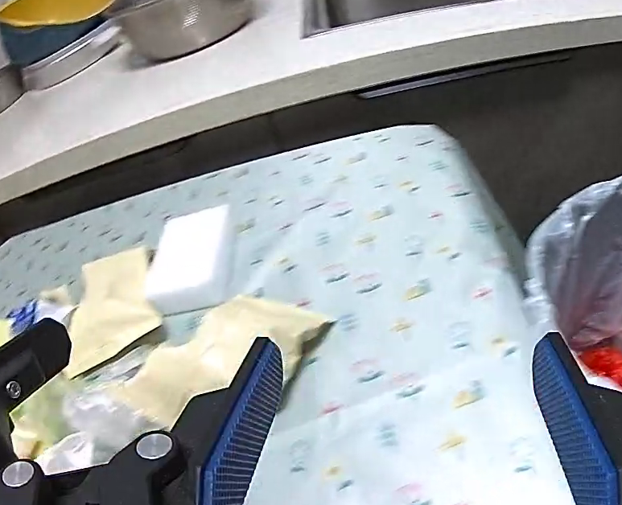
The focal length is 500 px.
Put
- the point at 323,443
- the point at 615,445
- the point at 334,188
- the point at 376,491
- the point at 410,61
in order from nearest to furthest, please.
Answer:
1. the point at 615,445
2. the point at 376,491
3. the point at 323,443
4. the point at 334,188
5. the point at 410,61

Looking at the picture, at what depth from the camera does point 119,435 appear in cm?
30.7

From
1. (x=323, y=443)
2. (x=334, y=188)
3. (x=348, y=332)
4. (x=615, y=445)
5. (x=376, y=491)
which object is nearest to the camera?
(x=615, y=445)

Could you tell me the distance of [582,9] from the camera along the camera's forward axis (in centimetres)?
51.2

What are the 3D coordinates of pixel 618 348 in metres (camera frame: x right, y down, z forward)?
(0.349, 0.118, 0.491)

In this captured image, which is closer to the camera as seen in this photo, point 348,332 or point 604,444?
point 604,444

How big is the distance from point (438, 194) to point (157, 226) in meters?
0.30

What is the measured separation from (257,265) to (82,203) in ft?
1.23

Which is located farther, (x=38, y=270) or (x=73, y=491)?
(x=38, y=270)

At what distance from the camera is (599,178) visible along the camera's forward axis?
682mm

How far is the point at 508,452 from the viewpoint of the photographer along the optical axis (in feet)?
0.84

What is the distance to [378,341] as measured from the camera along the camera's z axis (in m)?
0.34

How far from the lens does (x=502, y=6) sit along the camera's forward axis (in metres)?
0.56

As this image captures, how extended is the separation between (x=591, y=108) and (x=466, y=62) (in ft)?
0.70

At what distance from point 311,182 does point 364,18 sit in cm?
61.6

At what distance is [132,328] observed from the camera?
40.4cm

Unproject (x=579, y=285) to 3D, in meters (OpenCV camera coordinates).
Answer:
(0.251, 0.034, 0.421)

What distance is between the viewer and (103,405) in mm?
303

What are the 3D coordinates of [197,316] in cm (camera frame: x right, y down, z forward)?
(-9.7, 5.4, 41.6)

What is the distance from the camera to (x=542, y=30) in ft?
1.67

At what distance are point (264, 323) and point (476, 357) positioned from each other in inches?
5.55

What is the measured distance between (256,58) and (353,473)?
53.4 cm
